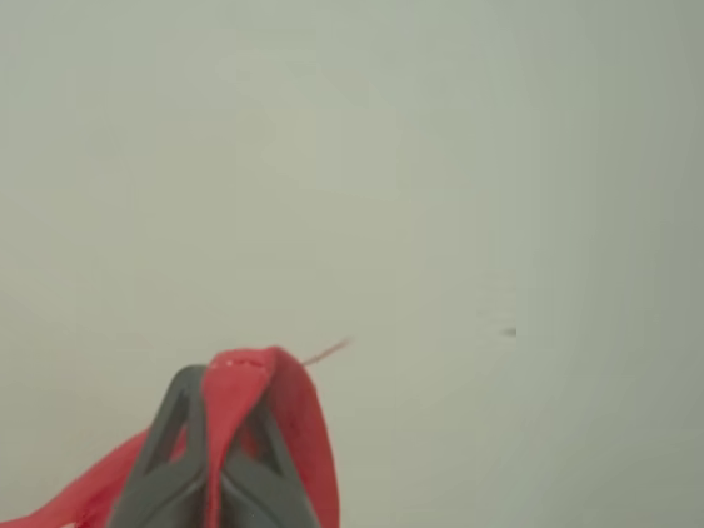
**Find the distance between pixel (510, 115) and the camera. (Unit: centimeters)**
42.6 centimeters

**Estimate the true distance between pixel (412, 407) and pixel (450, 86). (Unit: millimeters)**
211 millimeters

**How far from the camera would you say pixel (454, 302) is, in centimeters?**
44.3 centimeters

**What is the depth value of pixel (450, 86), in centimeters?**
41.9 centimeters

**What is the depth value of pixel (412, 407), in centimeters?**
44.1 centimeters

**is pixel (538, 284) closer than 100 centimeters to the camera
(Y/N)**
Y

